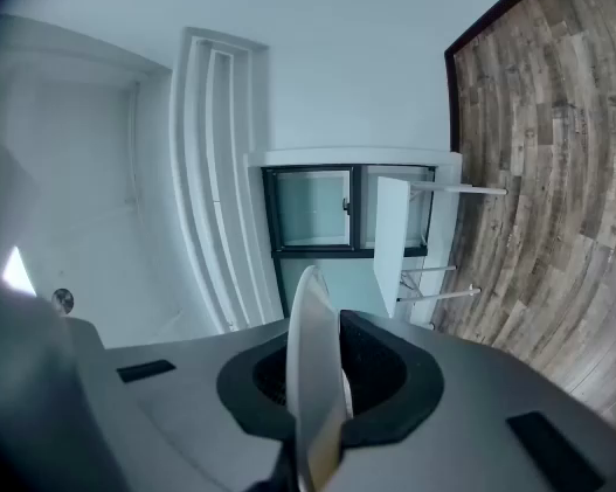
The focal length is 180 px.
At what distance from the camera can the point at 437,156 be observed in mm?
1033

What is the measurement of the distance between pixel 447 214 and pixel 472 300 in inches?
29.88

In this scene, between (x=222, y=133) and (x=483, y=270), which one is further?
(x=222, y=133)

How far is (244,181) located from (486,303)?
208.0cm

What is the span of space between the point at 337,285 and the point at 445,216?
1.344 meters

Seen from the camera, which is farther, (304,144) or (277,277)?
(277,277)

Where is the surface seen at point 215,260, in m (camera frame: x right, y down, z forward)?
(-0.733, 0.118, 1.354)

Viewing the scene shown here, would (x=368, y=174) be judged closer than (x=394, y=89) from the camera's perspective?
No

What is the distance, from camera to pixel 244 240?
5.359 ft

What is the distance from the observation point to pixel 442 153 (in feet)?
3.334

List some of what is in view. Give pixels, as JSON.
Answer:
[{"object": "plate", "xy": [312, 368]}]

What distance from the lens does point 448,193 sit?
117.2cm

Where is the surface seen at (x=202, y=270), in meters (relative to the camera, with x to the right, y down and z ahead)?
(-0.747, 0.181, 1.190)

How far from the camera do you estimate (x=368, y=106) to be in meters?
1.012

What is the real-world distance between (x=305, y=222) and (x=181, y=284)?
1671 mm

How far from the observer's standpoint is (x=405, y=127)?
3.360 ft

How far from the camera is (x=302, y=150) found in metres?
1.212

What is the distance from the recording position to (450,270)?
1311 mm
